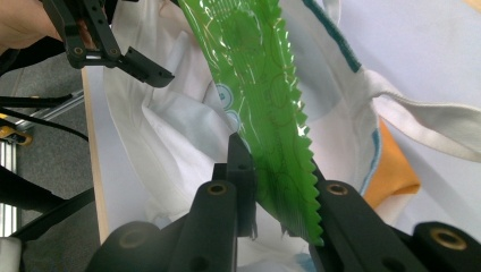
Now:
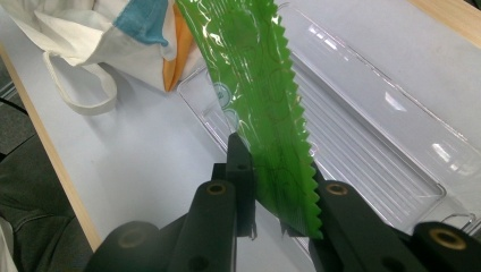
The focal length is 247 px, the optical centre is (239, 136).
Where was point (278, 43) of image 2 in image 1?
moved
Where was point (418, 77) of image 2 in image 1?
out of view
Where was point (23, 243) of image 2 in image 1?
out of view
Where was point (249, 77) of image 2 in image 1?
moved
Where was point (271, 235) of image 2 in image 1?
out of view
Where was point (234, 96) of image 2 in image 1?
moved
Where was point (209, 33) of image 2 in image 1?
moved
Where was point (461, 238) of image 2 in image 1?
on the gripper
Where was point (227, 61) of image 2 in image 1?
moved
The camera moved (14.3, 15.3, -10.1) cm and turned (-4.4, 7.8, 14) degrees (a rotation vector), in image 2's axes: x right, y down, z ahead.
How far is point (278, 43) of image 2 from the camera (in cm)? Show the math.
In image 1: it moved, so can't triangulate
Depth by eye ≈ 6.9 cm
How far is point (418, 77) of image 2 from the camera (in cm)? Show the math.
In image 1: out of view, so can't triangulate
Depth by eye ≈ 29.4 cm
